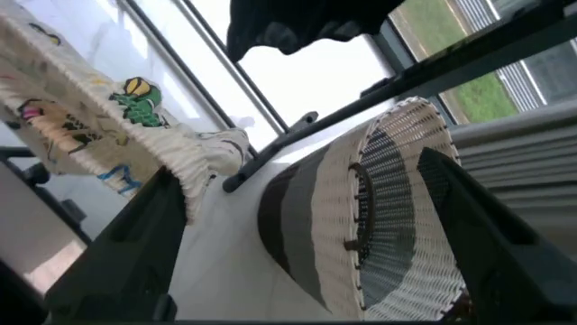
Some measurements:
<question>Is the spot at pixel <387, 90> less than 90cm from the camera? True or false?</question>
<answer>True.</answer>
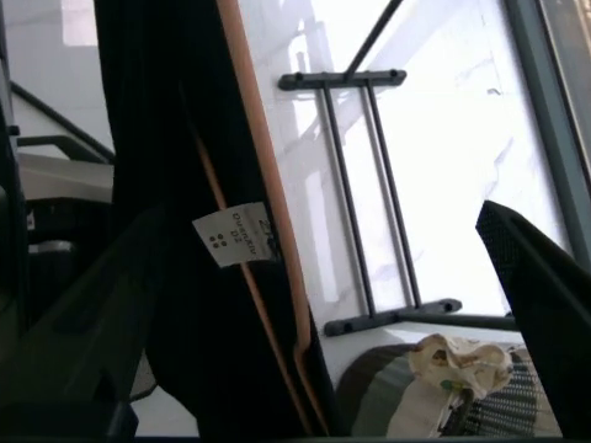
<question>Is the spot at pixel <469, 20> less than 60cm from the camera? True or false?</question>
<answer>False.</answer>
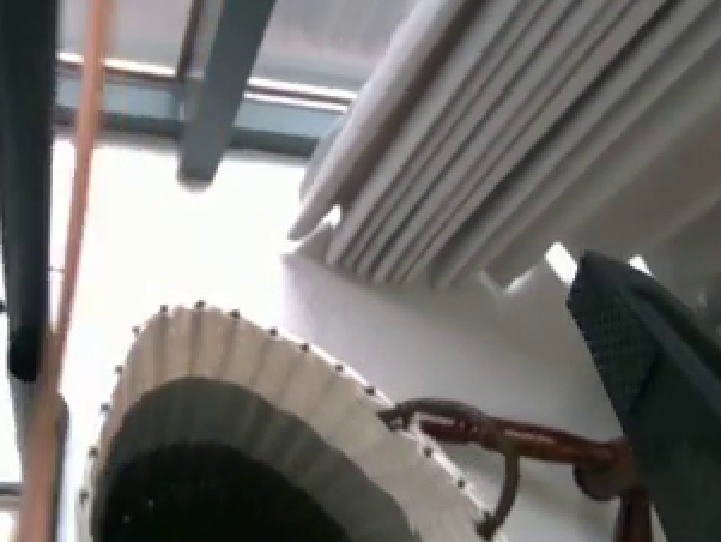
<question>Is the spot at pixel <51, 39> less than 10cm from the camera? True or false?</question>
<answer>False.</answer>
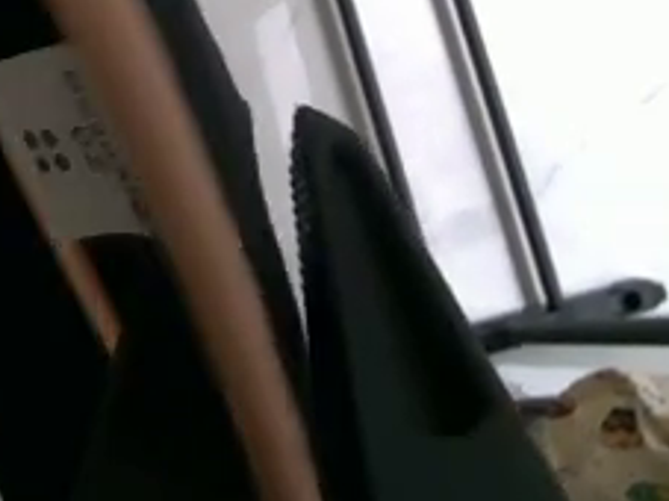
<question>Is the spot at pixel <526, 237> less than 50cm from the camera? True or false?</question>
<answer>False.</answer>
